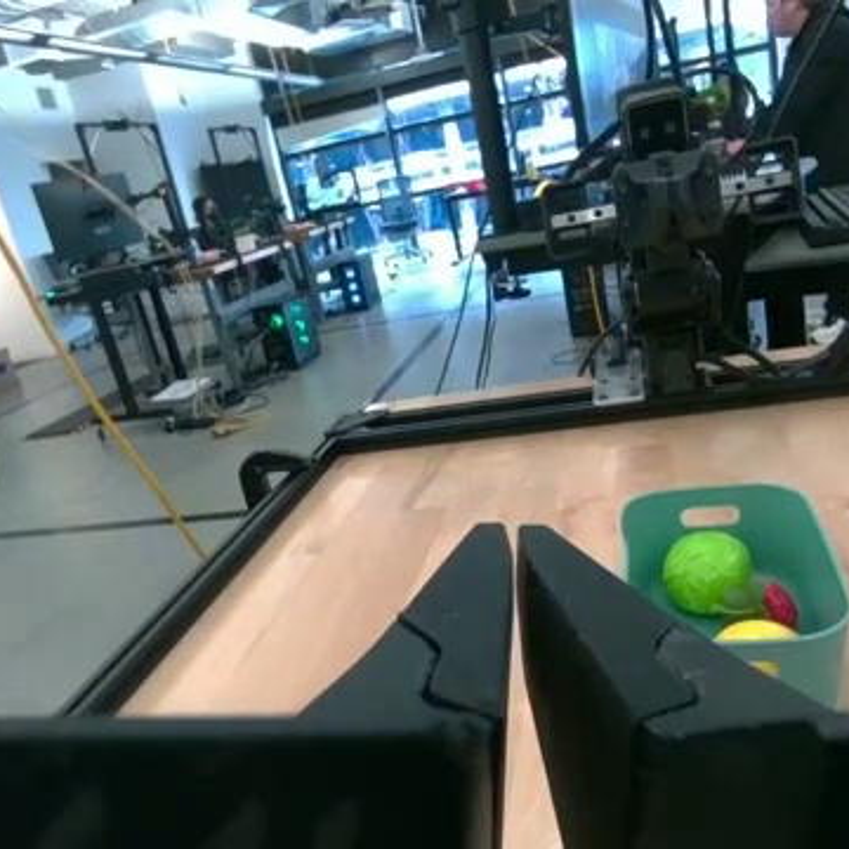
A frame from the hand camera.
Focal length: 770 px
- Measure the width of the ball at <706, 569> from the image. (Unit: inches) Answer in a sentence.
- Edge to edge, the ball at <706, 569> spans 1.8 inches.
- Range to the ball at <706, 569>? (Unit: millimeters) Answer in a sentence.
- The camera sees the ball at <706, 569> at a depth of 409 millimeters.
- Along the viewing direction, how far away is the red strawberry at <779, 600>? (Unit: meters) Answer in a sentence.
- The distance between the lens and the red strawberry at <779, 600> is 0.390 meters.
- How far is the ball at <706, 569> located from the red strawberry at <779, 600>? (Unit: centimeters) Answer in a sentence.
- The direct distance between the ball at <706, 569> and the red strawberry at <779, 600> works out to 3.9 centimeters.
